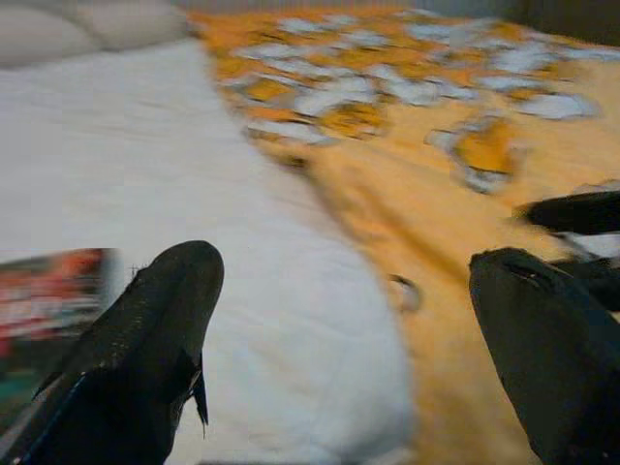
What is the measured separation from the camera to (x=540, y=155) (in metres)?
0.509

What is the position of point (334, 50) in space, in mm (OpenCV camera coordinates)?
(56, -458, 947)

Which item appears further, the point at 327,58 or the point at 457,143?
the point at 327,58

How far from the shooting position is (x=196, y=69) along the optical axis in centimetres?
87.6

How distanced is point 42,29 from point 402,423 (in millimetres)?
1133

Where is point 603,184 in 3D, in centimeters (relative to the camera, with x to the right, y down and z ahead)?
(34.6, -6.6, 46.2)

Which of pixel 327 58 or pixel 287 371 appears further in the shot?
pixel 327 58

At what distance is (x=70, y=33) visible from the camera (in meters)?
0.948

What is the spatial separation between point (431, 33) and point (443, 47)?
137 millimetres

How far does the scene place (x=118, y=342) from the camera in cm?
6.0

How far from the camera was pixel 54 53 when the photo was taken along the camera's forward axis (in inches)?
36.52

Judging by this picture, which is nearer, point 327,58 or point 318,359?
point 318,359

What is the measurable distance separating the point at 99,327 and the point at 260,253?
13.48 inches

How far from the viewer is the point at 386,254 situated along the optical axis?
384mm

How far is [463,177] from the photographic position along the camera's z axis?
478 mm

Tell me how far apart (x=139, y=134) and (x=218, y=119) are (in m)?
0.128

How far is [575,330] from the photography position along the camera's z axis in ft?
0.214

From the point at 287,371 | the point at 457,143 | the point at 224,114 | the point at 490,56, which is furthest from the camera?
the point at 490,56

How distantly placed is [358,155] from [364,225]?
8.0cm

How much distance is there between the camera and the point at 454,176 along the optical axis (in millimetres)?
477

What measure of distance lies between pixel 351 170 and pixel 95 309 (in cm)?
27.5

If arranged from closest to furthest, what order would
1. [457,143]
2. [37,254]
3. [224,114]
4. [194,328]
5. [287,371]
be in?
[194,328]
[287,371]
[37,254]
[457,143]
[224,114]

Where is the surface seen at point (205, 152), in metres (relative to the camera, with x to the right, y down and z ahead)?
(-0.156, -0.127, 0.577)
